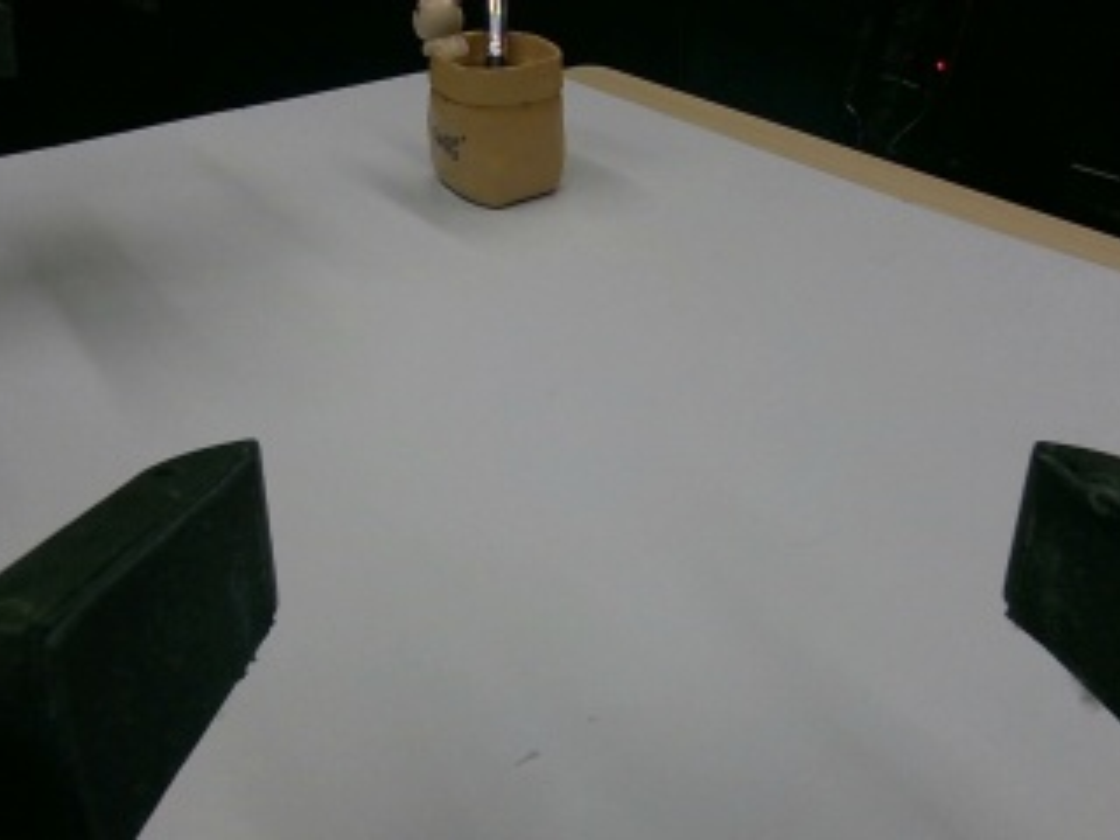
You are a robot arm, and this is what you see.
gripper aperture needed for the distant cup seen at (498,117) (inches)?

2.9

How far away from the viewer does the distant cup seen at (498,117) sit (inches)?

15.8

